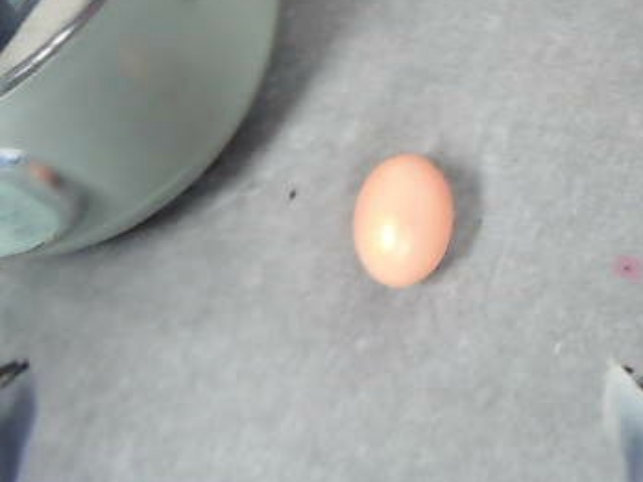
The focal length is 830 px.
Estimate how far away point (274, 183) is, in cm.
41.0
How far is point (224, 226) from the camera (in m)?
0.41
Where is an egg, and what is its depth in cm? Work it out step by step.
Pixel: (403, 220)
Edge pixels: (403, 154), (403, 287)
Apparent size = 287 - 154 = 133 px
True size ≈ 5.7 cm
Depth = focal length · true size / apparent size = 830 · 5.7 / 133 = 35.6 cm
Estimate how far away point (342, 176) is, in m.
0.40
